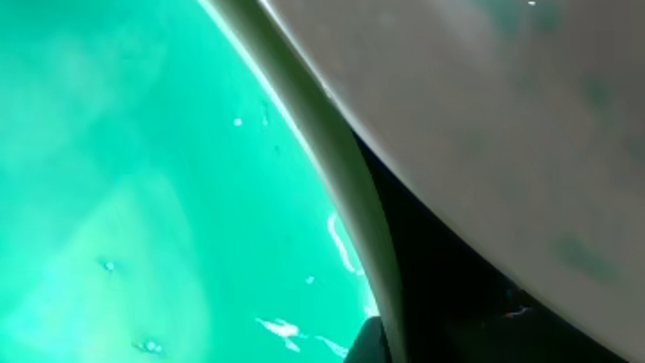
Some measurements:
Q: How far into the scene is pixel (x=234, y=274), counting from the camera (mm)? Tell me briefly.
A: Along the camera's viewing axis, pixel (x=234, y=274) is 119 mm out.
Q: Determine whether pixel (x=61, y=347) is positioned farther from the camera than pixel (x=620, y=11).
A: Yes
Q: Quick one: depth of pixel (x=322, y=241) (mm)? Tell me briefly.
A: The camera is separated from pixel (x=322, y=241) by 101 mm.
